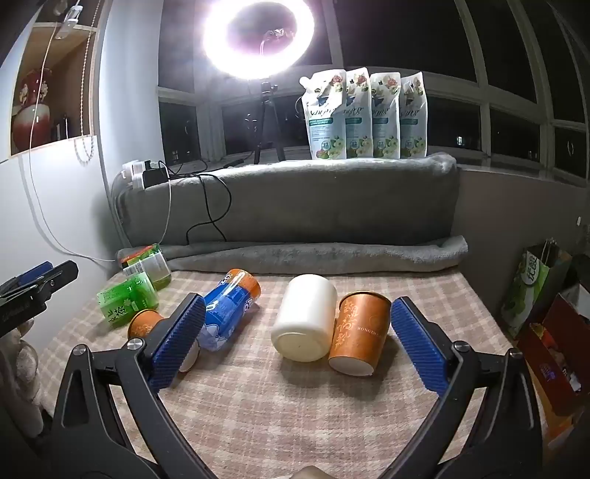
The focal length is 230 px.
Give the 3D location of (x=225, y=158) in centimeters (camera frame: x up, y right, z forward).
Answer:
(41.4, -39.6, 117.7)

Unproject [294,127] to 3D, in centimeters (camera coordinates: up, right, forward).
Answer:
(56.7, -0.9, 112.5)

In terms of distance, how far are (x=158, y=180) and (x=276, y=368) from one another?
48.5 centimetres

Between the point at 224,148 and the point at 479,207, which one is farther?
the point at 224,148

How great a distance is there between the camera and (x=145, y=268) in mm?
375

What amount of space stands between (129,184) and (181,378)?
533mm

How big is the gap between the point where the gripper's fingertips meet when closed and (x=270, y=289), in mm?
276

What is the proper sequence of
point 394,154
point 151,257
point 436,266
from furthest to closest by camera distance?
point 394,154, point 151,257, point 436,266

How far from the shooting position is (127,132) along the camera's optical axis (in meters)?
0.533

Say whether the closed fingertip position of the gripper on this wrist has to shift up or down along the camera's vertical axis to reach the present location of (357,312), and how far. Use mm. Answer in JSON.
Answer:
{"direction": "down", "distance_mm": 50}

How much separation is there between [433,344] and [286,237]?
0.399 metres

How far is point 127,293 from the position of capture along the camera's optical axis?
30.6cm

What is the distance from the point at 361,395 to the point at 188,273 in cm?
41.6

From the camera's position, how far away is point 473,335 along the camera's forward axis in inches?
8.56

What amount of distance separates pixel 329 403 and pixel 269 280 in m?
0.264

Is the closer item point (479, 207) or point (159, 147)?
point (479, 207)

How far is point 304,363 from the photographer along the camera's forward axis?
241mm

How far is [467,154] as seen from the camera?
3.186 ft

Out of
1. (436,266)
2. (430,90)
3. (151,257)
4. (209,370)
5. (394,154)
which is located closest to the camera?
(209,370)

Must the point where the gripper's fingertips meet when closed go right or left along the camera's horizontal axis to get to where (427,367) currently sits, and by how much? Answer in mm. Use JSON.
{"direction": "right", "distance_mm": 46}

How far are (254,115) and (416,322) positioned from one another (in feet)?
4.182

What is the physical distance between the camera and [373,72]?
0.901 metres

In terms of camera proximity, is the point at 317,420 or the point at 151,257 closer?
the point at 317,420

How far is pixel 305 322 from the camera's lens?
22.6cm

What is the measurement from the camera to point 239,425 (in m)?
0.164

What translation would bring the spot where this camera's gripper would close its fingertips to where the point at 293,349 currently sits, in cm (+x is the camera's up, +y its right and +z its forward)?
(-9.5, -0.4, 10.3)

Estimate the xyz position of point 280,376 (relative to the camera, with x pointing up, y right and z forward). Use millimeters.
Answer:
(-167, -19, 226)
